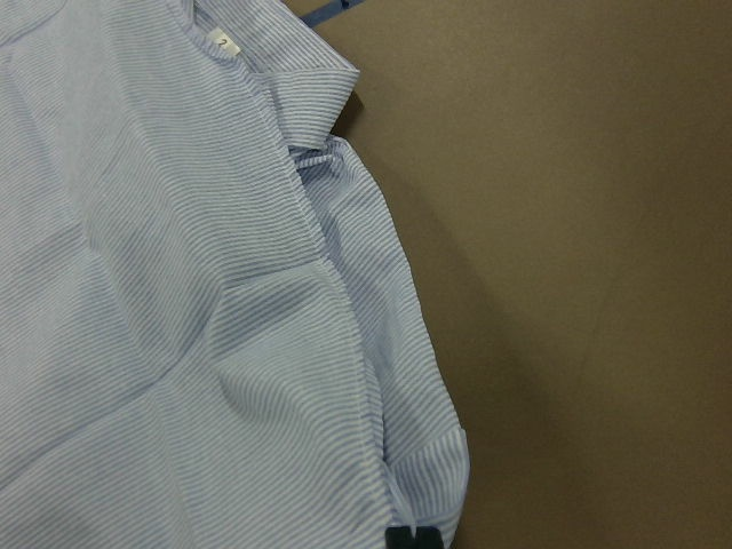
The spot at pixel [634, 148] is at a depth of 26 centimetres.
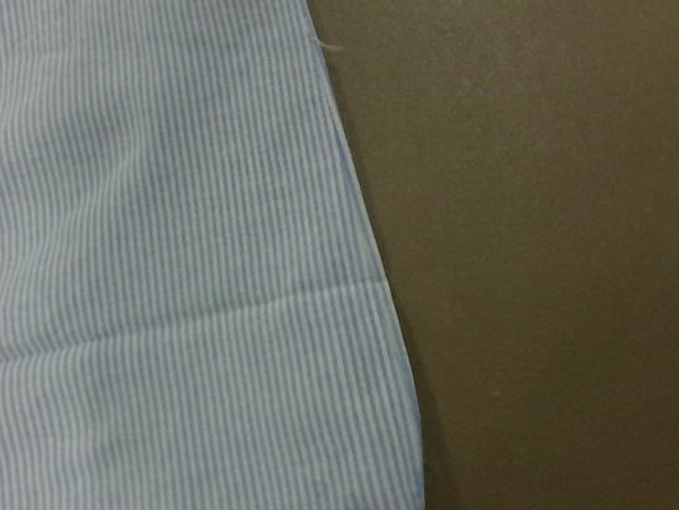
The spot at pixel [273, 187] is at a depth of 19 centimetres.
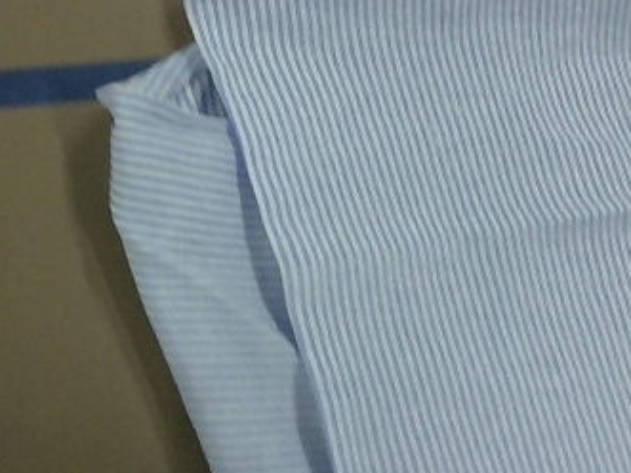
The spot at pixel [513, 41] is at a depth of 23 centimetres.
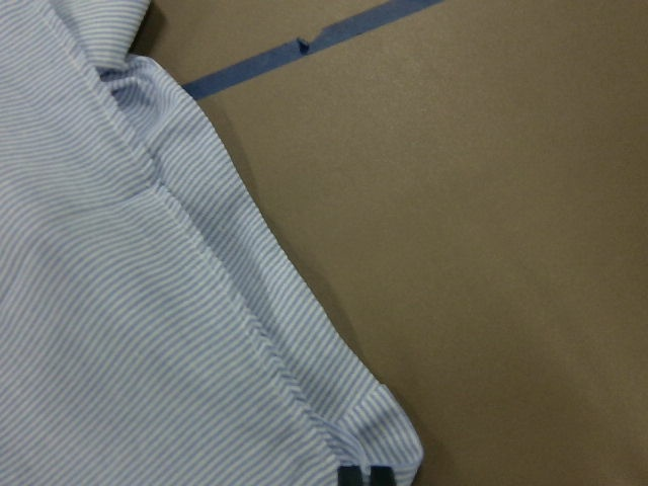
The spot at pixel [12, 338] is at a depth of 18 centimetres.
